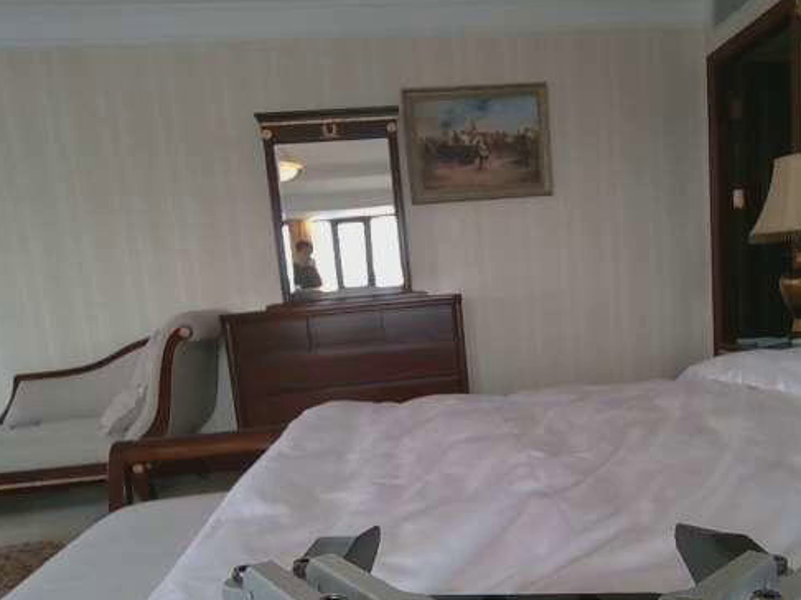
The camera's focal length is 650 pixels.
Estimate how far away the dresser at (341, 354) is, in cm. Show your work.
Actual size ≈ 113.7 cm
Edge pixels: (231, 371), (463, 337)
Size in the image = √((463 − 231)² + (371 − 337)²) = 234 px
Distance from the camera = focal length × actual size ÷ size in the image = 650 × 113.7 ÷ 234 = 315.8 cm
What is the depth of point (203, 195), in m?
3.44
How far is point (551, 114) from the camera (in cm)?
365.8
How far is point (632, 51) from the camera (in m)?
3.67
